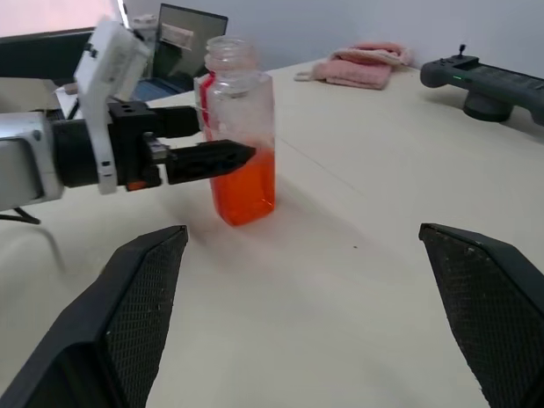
Between pixel (110, 131) and pixel (266, 229), the one more in the foreground is pixel (110, 131).
The vector from pixel (462, 259) to pixel (308, 168) has a length of 32.5 centimetres.
Looking at pixel (308, 168) and pixel (40, 173), the camera sits closer to pixel (40, 173).
Going straight from pixel (139, 170) to pixel (110, 131) covers 3.5 centimetres.
The camera is separated from pixel (462, 259) by 8.2 centimetres.
distance from pixel (266, 229) to pixel (257, 226) is roughly 0.9 centimetres
The distance between the lens and pixel (257, 226) is 32.2 centimetres.
